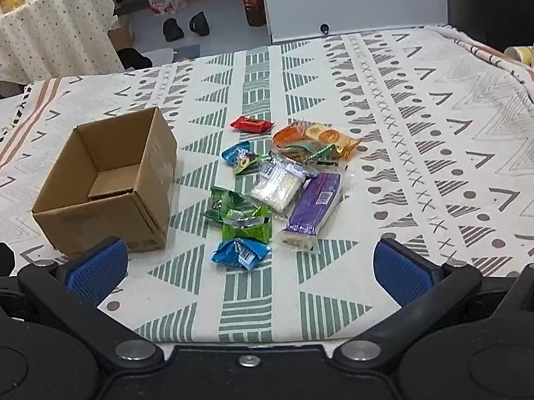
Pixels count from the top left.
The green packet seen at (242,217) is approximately 8 cm in width.
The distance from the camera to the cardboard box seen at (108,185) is 57 cm.
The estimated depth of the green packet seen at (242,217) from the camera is 45 cm.
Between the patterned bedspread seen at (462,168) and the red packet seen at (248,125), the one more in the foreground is the patterned bedspread.
